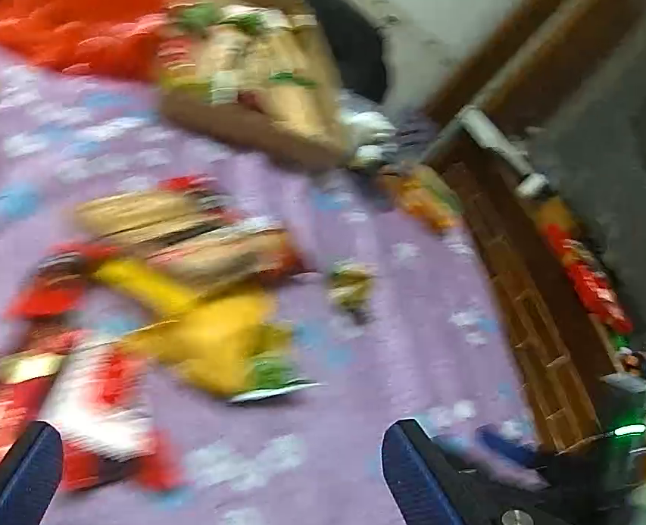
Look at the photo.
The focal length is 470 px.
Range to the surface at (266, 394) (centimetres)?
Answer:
24.9
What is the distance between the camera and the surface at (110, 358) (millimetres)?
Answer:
201
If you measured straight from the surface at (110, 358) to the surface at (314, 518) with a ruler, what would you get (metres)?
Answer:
0.143
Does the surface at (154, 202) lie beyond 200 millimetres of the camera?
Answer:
Yes
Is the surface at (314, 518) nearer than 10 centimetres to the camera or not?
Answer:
No
